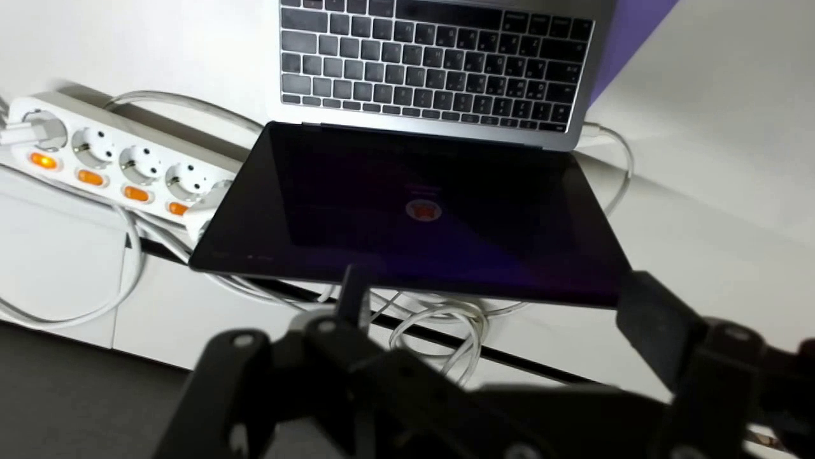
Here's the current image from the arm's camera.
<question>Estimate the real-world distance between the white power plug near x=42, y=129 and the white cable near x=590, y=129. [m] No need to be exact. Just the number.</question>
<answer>0.49</answer>
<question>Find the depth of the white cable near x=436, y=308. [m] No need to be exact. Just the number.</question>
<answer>0.52</answer>
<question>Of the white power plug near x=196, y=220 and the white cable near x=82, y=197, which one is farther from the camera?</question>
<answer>white cable</answer>
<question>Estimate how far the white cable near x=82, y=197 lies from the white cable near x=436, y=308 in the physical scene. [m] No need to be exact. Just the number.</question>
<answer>0.40</answer>
